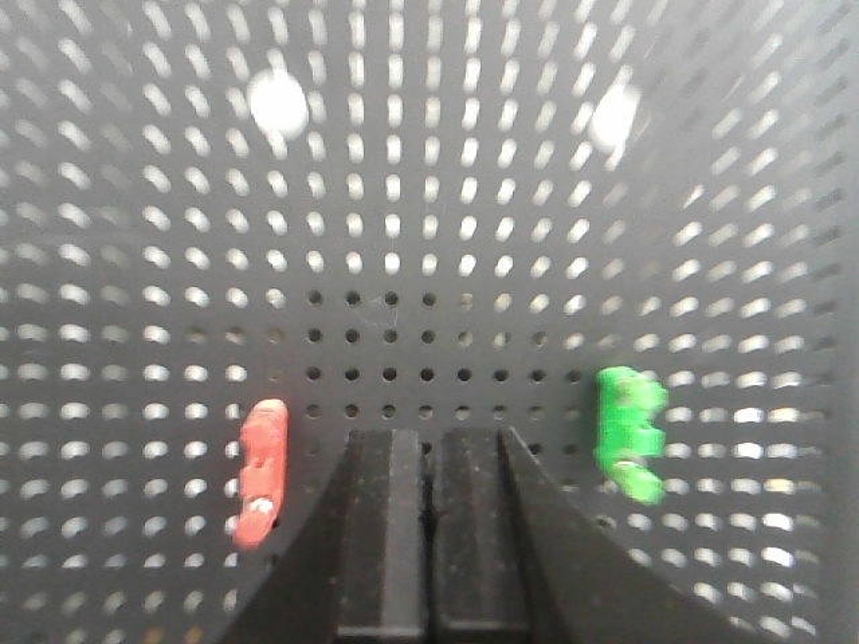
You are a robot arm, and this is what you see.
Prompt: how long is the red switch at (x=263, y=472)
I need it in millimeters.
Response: 57 mm

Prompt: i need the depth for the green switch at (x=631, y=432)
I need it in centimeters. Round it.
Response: 25 cm

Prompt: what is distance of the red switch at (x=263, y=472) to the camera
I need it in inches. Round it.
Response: 10 in

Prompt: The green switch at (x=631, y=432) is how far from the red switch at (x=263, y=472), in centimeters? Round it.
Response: 14 cm

